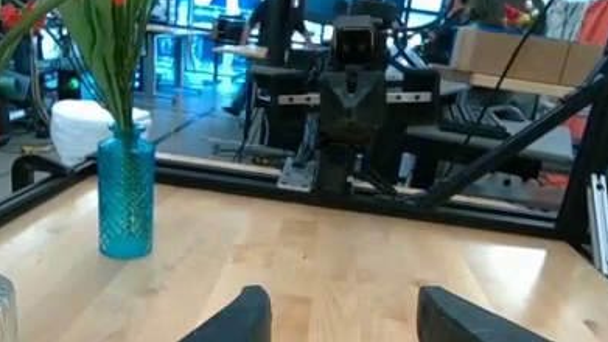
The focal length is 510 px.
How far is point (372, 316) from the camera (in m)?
0.469
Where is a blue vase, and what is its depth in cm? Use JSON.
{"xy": [128, 162], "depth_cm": 48.8}
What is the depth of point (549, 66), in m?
2.234
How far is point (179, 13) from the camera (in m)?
4.047
